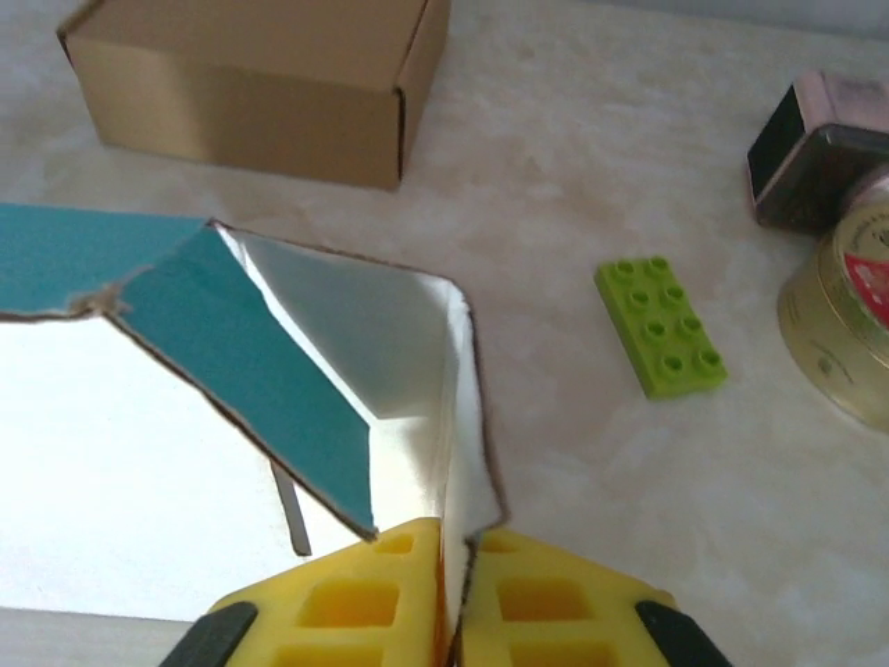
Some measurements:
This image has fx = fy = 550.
1. Where, right or left, would the box near <310, 89> be in a left-right mirrored copy of the picture? Answer in JSON.
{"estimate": "right"}
2. Suppose someone pokes the green toy brick near <668, 346> so it slides right in the picture; does it go toward the centre or away from the centre of the frame? Answer in JSON.
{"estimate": "away from the centre"}
